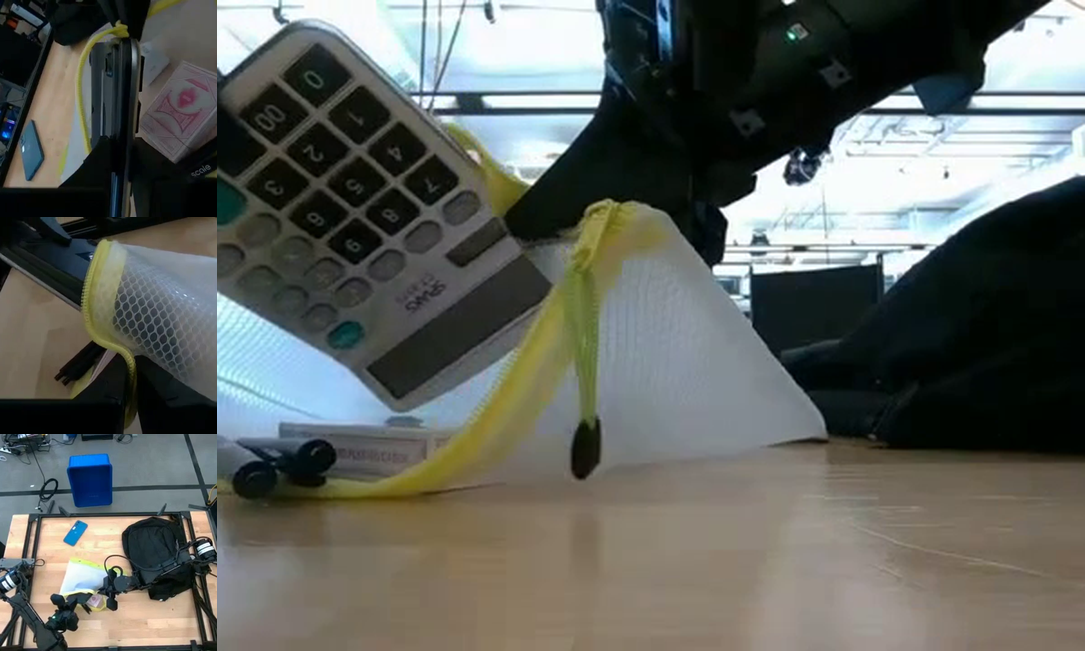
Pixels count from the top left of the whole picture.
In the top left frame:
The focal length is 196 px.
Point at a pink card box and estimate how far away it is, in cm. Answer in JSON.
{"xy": [192, 108], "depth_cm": 20.0}
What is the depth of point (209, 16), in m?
0.236
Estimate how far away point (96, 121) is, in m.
0.147
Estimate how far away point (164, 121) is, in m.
0.221
